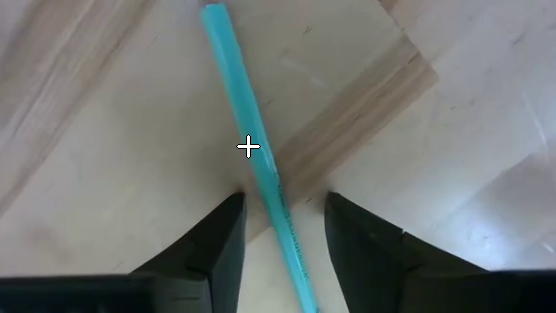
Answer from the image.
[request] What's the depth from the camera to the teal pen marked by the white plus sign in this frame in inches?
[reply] 4.0
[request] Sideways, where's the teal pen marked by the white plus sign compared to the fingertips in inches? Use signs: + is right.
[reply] -0.6
